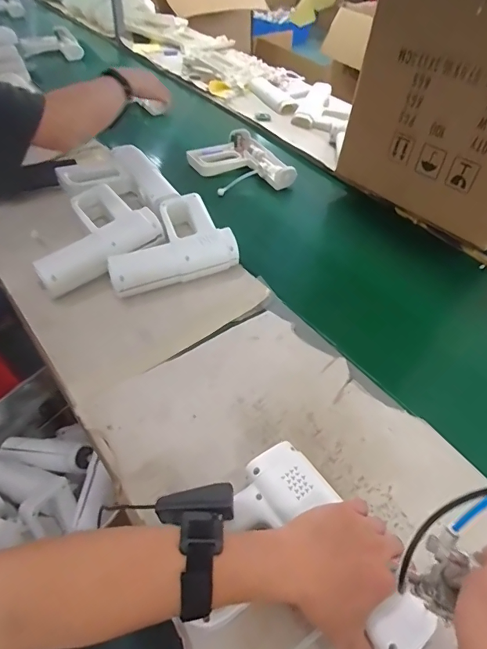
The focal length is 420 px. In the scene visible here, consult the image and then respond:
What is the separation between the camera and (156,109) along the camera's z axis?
119.1cm

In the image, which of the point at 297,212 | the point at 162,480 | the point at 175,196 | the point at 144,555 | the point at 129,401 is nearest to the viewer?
the point at 144,555

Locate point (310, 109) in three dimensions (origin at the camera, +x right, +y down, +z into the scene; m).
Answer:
(0.194, -0.624, 1.195)

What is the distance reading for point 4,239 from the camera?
31.65 inches

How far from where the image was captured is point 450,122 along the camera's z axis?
697 millimetres

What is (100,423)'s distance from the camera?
54.1 centimetres

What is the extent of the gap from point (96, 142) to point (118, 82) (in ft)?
0.823

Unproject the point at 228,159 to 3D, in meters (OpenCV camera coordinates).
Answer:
(-0.035, -0.390, 0.985)

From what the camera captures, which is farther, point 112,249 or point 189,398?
point 112,249

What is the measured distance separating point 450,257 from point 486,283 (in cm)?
8.3

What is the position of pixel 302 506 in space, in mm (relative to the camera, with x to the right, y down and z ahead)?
(59, 180, 425)

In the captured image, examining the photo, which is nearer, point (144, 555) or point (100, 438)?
point (144, 555)

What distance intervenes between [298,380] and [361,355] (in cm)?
31.4

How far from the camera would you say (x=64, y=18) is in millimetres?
1884

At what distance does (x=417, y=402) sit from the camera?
0.845m

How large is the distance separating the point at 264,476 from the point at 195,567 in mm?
130

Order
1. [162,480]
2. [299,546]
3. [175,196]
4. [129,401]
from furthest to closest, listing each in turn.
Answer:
[175,196]
[129,401]
[162,480]
[299,546]

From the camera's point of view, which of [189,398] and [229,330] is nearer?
[189,398]

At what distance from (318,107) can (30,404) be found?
44.65 inches

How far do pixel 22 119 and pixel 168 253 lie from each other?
1.308ft

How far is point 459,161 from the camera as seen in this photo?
709 mm

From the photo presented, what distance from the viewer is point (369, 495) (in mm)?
492

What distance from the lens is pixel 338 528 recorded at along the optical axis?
1.250ft
